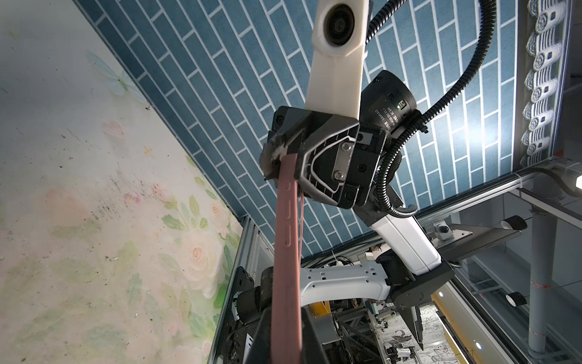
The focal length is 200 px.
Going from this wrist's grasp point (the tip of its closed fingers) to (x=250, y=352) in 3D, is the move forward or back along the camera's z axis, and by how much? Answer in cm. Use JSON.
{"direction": "back", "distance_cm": 2.7}

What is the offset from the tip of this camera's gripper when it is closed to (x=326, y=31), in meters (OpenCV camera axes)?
(0.028, -0.152, 0.038)

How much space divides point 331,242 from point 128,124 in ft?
2.22

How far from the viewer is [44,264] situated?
0.724ft

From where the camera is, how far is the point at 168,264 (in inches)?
14.02

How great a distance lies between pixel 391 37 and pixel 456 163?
1.326 feet

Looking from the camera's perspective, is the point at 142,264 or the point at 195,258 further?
the point at 195,258

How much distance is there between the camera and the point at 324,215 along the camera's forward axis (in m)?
0.71

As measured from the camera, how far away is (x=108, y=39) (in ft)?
1.61

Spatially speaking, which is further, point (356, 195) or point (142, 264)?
point (142, 264)

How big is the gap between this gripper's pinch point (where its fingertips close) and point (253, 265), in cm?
53.8

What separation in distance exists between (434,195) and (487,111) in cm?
25.3

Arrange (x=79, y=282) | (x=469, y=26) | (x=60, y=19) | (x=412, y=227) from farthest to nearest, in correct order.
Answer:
(x=469, y=26) → (x=60, y=19) → (x=412, y=227) → (x=79, y=282)

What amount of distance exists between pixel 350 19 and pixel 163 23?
1.799 feet

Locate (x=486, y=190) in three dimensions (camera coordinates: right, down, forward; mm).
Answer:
(645, -27, 646)

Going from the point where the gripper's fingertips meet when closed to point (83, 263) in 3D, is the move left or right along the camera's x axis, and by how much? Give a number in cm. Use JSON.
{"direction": "left", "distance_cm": 24.6}

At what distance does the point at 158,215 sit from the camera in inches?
14.92

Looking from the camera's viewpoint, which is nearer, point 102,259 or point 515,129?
point 102,259

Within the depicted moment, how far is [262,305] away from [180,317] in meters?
0.15

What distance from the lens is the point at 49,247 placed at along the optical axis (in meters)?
0.23

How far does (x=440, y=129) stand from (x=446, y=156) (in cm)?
8.9

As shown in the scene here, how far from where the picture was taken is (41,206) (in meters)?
0.24

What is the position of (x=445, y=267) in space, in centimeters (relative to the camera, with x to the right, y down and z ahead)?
(28.9, 11.3, 36.3)

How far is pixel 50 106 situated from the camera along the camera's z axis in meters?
0.29

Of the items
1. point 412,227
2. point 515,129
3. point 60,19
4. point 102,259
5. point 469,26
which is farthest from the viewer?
point 515,129

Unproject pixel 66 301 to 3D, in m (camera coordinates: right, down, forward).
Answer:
(-0.240, 0.105, 0.224)

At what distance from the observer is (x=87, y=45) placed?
0.39m
